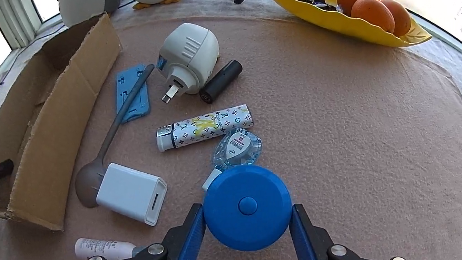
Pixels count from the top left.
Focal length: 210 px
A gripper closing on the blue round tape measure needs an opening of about 0.05 meters.
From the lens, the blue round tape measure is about 0.11 meters away.
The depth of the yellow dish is 0.21 meters.
